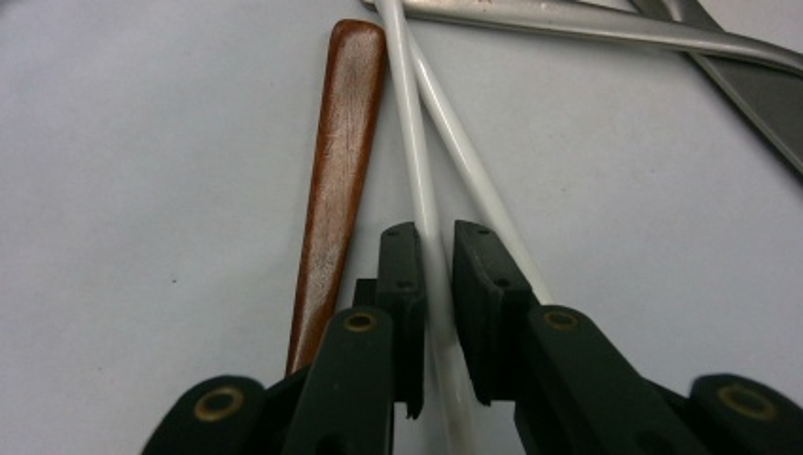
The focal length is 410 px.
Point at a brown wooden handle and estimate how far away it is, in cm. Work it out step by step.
Location: (355, 63)
Edges: (308, 195), (359, 202)
Apparent span = √((359 - 308)² + (202 - 195)²) = 51 px
Physical span ≈ 1.4 cm
Distance = focal length × physical span / apparent span = 410 × 1.4 / 51 = 11.3 cm
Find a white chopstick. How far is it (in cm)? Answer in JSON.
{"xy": [447, 353], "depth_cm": 9.4}
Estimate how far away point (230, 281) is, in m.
0.11
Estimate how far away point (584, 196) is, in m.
0.12
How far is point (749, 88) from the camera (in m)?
0.12
